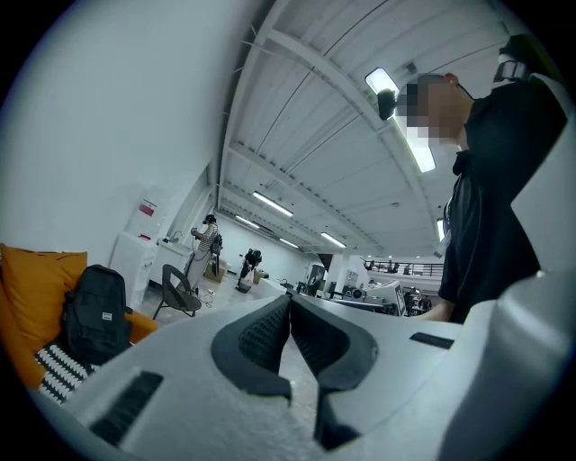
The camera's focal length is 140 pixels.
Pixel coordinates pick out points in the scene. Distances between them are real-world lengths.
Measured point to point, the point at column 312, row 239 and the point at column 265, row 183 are 2.7 m apart.
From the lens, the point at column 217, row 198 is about 4.3 m away.
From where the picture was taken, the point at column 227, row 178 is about 3.4 m away.
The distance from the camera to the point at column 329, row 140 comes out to 1.6 m.
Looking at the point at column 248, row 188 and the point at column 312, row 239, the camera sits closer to the point at column 248, row 188.
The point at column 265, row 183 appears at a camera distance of 3.1 m.
